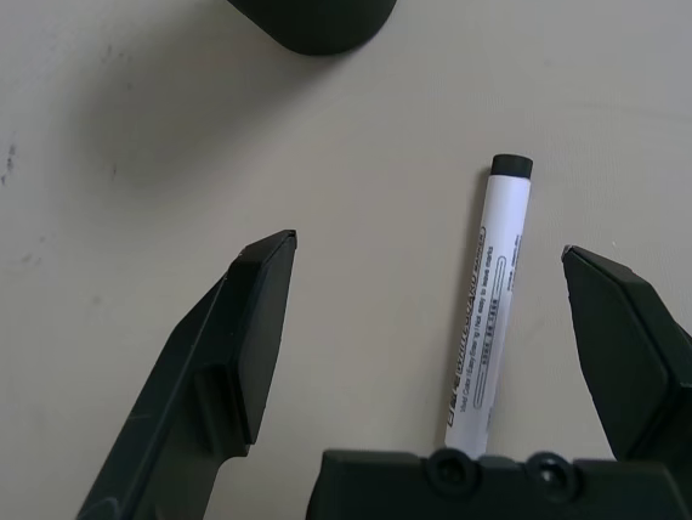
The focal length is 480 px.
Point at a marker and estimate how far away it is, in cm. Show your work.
Position in the image: (492, 282)
Endpoints: (466, 302), (509, 309)
Size in pixels = sqrt((509 - 466)^2 + (309 - 302)^2) = 44 px
Real size: about 1.4 cm
Depth = focal length * real size / size in pixels = 480 * 1.4 / 44 = 15.3 cm
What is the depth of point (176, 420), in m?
0.068
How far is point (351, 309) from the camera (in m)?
0.174
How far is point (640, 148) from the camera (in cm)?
15.7
